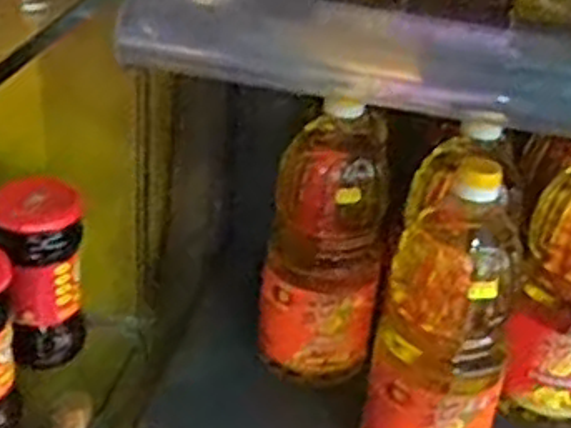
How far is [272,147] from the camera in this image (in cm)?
101.5

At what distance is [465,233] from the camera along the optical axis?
0.665 metres

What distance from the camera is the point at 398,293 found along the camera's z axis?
696 millimetres

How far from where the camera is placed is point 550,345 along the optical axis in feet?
2.529

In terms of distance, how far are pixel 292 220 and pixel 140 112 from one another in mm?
170

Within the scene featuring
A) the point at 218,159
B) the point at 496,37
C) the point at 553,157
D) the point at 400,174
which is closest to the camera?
the point at 496,37

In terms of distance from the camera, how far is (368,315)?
2.703ft

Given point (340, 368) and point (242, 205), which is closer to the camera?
point (340, 368)

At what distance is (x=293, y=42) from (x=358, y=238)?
8.22 inches

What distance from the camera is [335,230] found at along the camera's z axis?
2.558ft

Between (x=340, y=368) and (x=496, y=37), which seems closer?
(x=496, y=37)

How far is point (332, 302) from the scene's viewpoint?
807 millimetres

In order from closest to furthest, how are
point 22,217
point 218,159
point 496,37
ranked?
point 496,37 < point 22,217 < point 218,159

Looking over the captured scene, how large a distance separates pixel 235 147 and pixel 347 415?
31.9 centimetres

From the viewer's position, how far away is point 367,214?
0.776 meters

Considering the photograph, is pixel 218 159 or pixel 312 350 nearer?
pixel 312 350

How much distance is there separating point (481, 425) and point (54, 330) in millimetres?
337

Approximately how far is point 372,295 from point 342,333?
1.74 inches

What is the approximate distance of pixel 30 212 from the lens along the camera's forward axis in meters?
0.666

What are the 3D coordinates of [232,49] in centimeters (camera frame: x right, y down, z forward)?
(-3.7, -11.5, 66.2)

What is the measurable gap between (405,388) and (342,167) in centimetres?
18.7

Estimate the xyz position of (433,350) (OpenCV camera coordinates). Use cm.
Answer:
(11.2, 10.3, 69.4)

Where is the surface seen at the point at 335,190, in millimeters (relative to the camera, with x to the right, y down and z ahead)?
(41, -19, 766)
